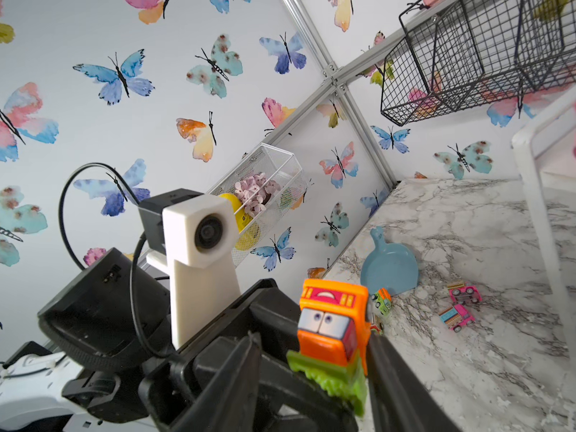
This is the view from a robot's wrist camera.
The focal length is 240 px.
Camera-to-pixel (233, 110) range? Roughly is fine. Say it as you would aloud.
Sixty-seven centimetres
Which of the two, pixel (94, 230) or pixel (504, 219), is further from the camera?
Pixel (94, 230)
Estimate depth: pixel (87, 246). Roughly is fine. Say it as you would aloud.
Fifty-eight centimetres
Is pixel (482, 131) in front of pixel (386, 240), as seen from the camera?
Yes
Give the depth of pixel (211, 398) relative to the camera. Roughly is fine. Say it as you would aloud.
Seven centimetres
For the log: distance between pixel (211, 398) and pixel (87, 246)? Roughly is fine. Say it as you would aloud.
Sixty-seven centimetres
